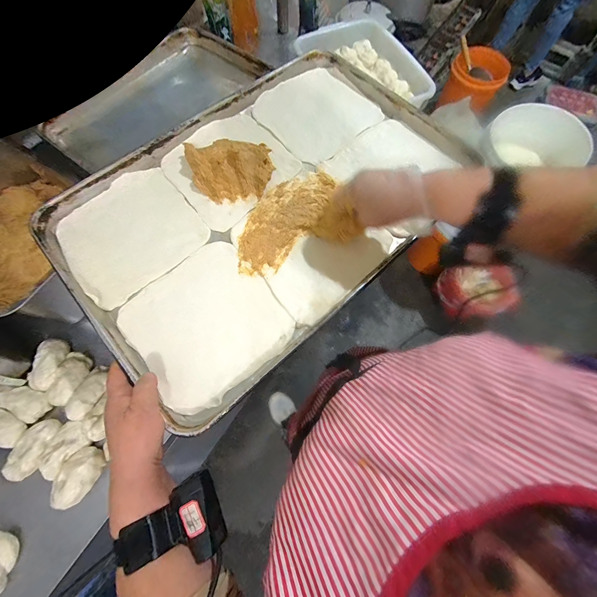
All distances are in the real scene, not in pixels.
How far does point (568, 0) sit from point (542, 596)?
287.2 cm

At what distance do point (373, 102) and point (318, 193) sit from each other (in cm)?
23.2

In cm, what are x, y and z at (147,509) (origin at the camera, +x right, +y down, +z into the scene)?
(-14.6, 20.4, 26.0)

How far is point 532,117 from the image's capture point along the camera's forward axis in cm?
88.5

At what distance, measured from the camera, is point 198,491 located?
269mm

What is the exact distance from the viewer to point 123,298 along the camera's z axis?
36.9 cm

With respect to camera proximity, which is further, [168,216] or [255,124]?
[255,124]

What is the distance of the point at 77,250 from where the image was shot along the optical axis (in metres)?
0.391

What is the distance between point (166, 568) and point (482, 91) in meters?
2.408

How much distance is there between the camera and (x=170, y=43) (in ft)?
1.916

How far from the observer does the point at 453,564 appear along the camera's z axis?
0.473ft

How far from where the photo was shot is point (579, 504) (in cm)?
13.1

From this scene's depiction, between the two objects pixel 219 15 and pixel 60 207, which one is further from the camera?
pixel 219 15

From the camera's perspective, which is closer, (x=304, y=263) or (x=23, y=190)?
(x=304, y=263)

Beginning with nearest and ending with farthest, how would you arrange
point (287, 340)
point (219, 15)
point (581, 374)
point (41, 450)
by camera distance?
point (581, 374) < point (287, 340) < point (41, 450) < point (219, 15)

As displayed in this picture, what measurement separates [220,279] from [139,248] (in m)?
0.135

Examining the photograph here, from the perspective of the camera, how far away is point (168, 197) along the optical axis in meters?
0.428

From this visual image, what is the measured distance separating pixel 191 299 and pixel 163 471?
0.675 feet

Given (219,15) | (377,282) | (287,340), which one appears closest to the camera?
(287,340)

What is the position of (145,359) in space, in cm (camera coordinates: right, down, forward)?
(-19.7, 7.9, 34.7)

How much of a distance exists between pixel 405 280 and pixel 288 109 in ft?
3.789

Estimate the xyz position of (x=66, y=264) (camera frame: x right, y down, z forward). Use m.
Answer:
(-0.325, -0.048, 0.377)

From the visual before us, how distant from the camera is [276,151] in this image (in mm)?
456
